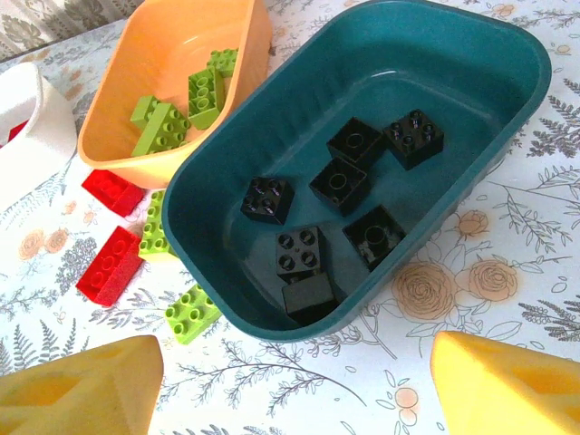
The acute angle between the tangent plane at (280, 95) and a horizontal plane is 83°.
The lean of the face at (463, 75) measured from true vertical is 10°.
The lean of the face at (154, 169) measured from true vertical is 11°.
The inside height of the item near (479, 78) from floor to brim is 6.3 cm.
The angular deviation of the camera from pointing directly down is 33°.
